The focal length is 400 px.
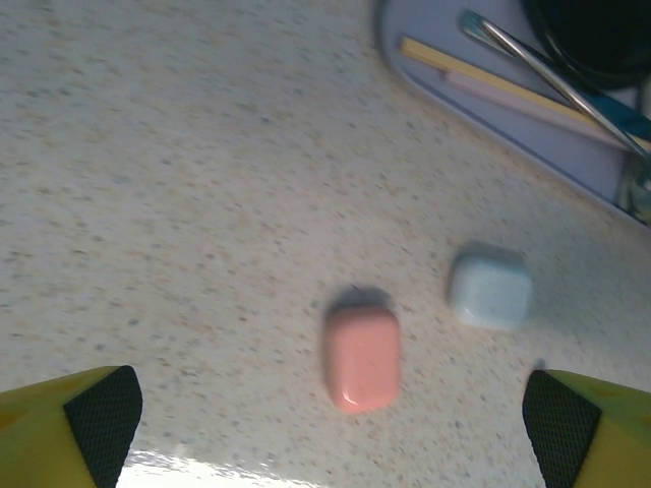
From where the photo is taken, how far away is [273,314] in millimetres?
220

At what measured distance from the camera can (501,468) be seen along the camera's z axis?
0.283 metres

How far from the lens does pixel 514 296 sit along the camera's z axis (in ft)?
0.835

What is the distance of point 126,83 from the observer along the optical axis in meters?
0.190

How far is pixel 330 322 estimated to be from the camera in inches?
8.81

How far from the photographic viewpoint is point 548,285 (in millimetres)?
292

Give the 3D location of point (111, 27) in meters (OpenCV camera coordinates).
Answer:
(-0.102, -0.103, 0.187)

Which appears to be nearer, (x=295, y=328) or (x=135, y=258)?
(x=135, y=258)

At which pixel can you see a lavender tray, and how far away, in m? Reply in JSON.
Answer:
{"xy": [509, 124], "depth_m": 0.269}

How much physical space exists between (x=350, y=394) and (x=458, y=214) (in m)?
0.134

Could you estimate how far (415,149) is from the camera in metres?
0.248

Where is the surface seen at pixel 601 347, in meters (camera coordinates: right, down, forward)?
(0.222, 0.083, 0.315)

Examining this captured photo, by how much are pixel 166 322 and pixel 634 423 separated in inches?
7.47

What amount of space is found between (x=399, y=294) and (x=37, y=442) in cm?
20.5

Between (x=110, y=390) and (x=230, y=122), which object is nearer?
(x=110, y=390)

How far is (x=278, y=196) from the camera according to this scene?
0.717 ft

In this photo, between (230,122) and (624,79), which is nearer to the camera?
(230,122)

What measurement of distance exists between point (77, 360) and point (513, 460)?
0.959ft
